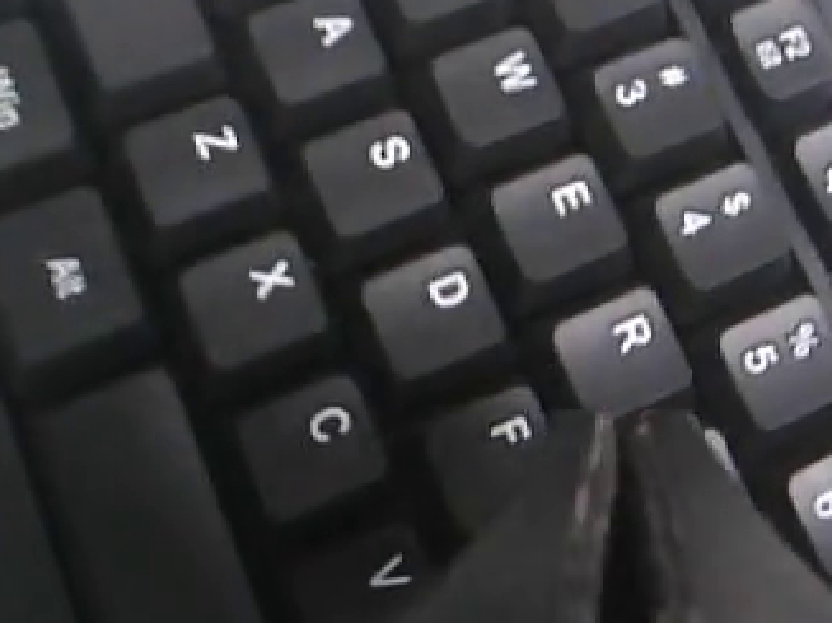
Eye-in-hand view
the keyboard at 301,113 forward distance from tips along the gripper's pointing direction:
5.5 centimetres
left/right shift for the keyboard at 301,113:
left: 3.9 centimetres
